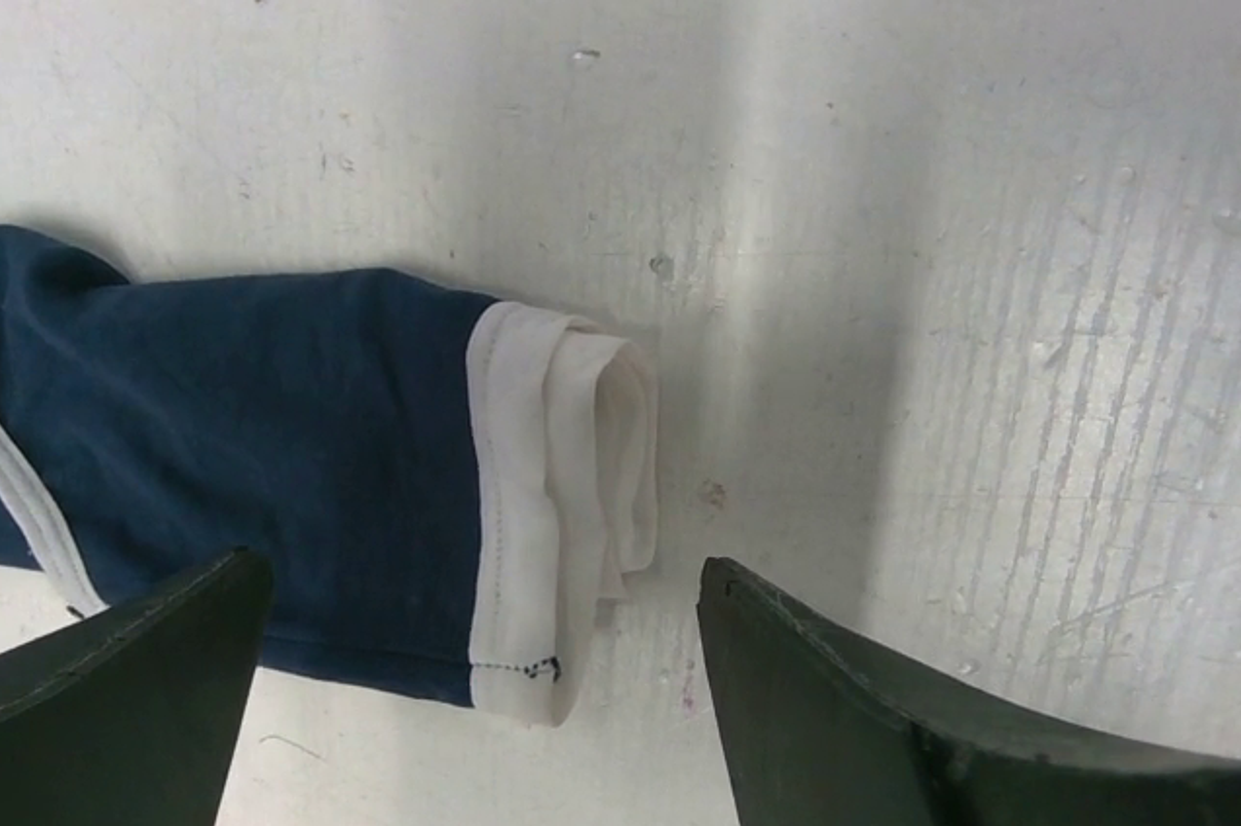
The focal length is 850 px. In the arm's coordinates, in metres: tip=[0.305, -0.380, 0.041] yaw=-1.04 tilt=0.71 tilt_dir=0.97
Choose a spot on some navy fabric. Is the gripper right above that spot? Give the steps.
Navy fabric: at (228, 410)
Spot straight below the gripper: (495, 559)
Gap right in the picture ≈ -0.061 m
Gap up in the picture ≈ 0.023 m
Picture right, in the arm's axes = (cos(yaw), sin(yaw)) = (cos(-1.04), sin(-1.04)) = (0.506, -0.862)
Picture up, in the arm's axes = (-sin(yaw), cos(yaw)) = (0.862, 0.506)
Move = gap right * picture right + gap up * picture up = -0.061 * (0.506, -0.862) + 0.023 * (0.862, 0.506) = (-0.011, 0.064) m
Target = tip + move = (0.305, -0.380) + (-0.011, 0.064) = (0.294, -0.316) m
Distance to move = sqrt((-0.011)^2 + 0.064^2) = 0.065 m
Lined up (within 0.02 m)? 0.065 >= 0.02, so no
